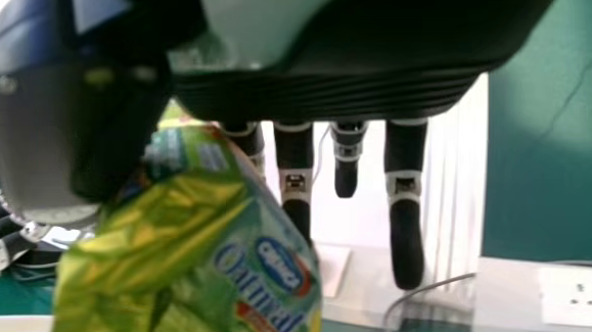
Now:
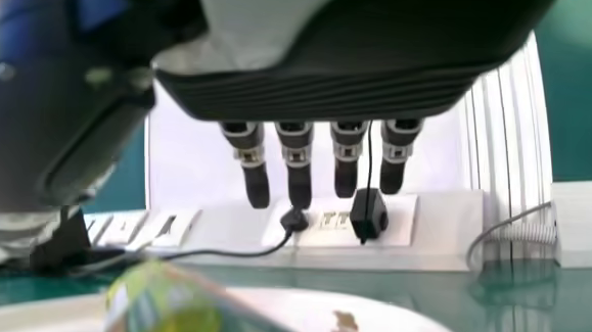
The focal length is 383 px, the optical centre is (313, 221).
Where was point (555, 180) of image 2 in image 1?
[482, 254]
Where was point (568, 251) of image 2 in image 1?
[481, 325]
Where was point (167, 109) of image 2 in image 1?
hidden
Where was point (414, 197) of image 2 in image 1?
[347, 251]
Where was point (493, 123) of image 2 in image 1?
[433, 191]
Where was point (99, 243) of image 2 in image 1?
[46, 241]
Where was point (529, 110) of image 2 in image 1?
[469, 184]
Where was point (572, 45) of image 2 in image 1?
[523, 128]
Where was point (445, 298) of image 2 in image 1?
out of view
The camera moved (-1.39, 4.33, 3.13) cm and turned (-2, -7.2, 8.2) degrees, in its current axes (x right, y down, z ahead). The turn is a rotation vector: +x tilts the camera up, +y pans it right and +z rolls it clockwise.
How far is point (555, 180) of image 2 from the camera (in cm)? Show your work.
In image 1: (482, 254)
Lens distortion: too large to triangulate
Estimated depth ~ 45.3 cm
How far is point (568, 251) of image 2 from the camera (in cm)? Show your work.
In image 1: (481, 325)
Lens distortion: too large to triangulate
Estimated depth ~ 37.0 cm
